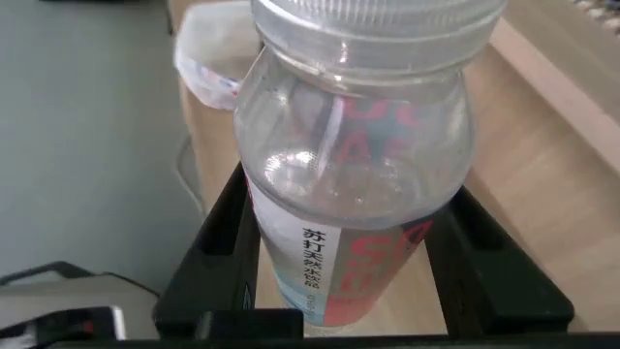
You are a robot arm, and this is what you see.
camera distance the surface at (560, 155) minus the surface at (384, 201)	9.8 in.
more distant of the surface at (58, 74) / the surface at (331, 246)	The surface at (58, 74).
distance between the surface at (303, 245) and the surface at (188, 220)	46.7 in.
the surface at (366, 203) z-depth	2.8 in.
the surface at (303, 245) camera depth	3.3 in.
